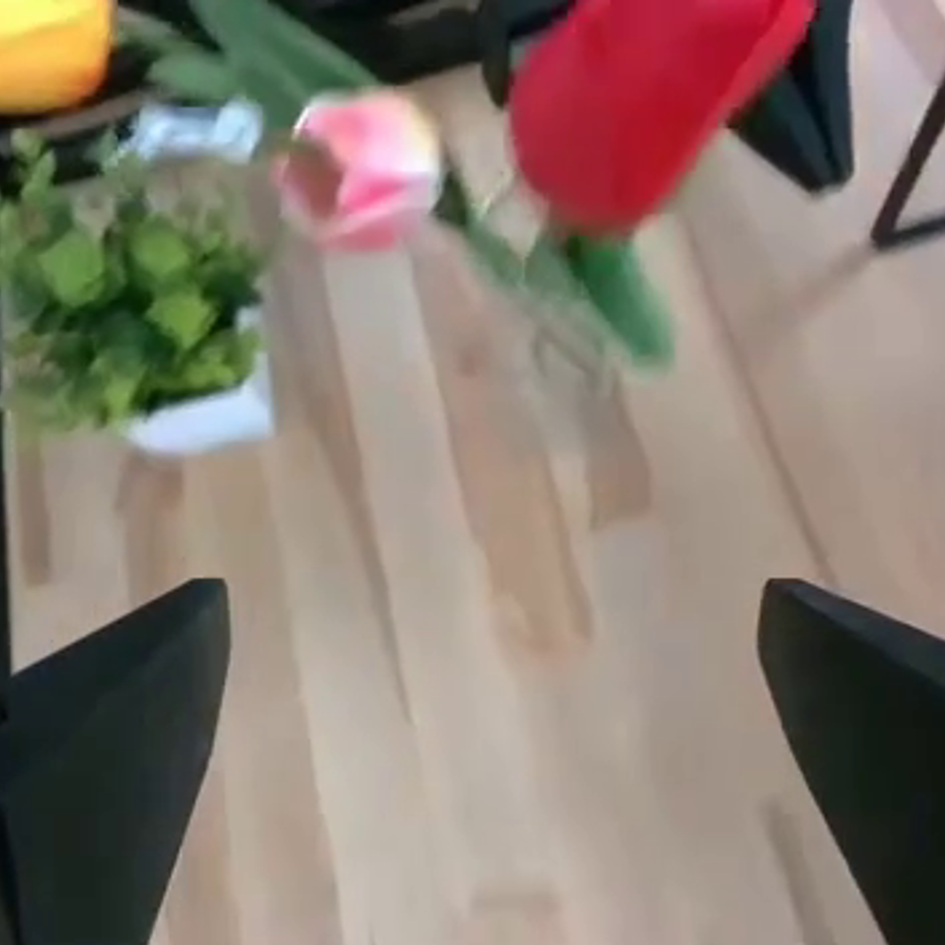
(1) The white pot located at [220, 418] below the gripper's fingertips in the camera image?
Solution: No.
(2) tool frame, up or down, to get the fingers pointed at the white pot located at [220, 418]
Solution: Down.
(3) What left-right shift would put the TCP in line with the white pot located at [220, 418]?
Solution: 10.9 centimetres left.
